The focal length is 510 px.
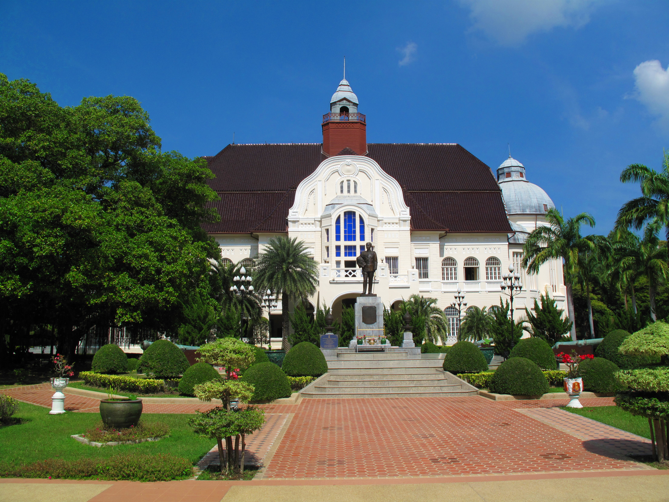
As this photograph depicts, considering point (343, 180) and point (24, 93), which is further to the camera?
point (343, 180)

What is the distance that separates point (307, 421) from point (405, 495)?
619 centimetres

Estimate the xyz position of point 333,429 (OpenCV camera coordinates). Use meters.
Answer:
(-0.01, 4.15, 11.82)

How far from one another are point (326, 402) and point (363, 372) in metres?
3.71

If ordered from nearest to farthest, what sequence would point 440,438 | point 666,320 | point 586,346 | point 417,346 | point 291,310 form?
point 440,438 < point 666,320 < point 586,346 < point 417,346 < point 291,310

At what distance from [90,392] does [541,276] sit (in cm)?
3803

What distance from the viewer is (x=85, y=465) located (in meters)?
7.93

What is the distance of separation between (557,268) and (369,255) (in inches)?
1069

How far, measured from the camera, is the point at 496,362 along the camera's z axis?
25578 millimetres

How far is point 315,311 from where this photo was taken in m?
36.2

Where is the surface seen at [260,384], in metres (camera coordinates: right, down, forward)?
(-2.28, 4.08, 15.58)

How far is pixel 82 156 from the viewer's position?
73.7ft

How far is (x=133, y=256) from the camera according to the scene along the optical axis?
21203 mm

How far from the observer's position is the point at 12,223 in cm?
1947

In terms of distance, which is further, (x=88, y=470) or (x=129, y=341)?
(x=129, y=341)

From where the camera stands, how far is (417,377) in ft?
63.6

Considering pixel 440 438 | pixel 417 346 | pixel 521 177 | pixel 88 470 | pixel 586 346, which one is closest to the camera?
pixel 88 470

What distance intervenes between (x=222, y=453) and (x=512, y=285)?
19558 mm

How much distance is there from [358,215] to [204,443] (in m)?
27.8

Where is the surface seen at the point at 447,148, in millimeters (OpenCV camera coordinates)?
(10921, -9952, 49375)

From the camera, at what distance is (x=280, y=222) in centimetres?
3994

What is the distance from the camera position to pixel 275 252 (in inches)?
1283

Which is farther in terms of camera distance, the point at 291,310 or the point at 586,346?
the point at 291,310
